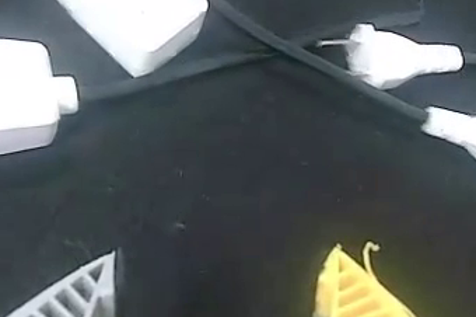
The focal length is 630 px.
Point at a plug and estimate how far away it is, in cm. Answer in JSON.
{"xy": [384, 58], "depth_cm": 21.3}
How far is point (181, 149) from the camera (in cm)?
19.7
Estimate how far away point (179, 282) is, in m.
0.182
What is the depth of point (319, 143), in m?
0.208
